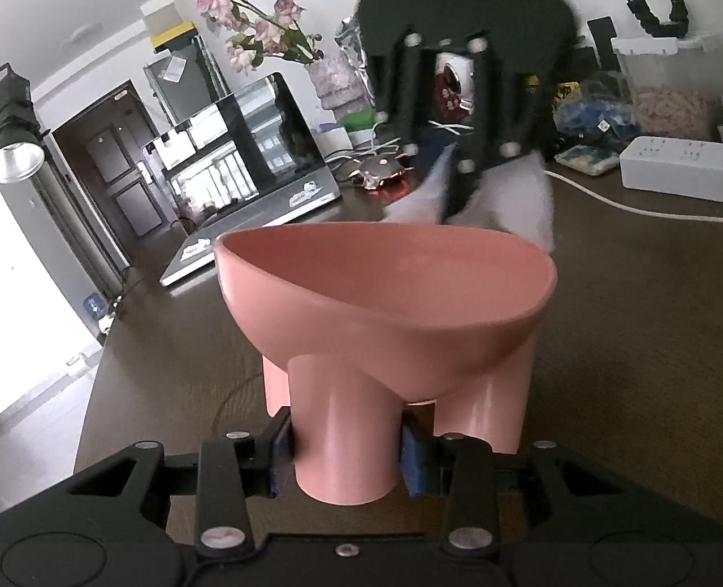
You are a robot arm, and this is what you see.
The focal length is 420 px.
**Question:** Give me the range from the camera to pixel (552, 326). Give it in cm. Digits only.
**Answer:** 21.4

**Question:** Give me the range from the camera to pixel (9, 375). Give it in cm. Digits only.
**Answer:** 259.4

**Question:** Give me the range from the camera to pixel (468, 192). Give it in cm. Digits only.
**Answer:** 15.1

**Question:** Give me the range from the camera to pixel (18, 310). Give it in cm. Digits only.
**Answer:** 252.4

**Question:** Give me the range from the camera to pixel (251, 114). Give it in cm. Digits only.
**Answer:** 68.1

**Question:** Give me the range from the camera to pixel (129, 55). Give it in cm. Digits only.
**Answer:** 327.1

